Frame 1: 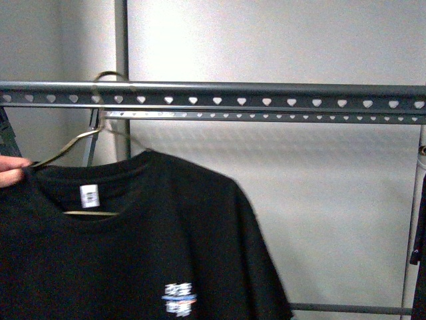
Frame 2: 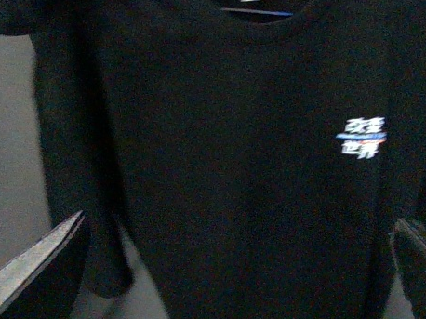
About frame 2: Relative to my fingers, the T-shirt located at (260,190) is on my right.
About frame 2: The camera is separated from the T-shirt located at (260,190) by 37.2 cm.
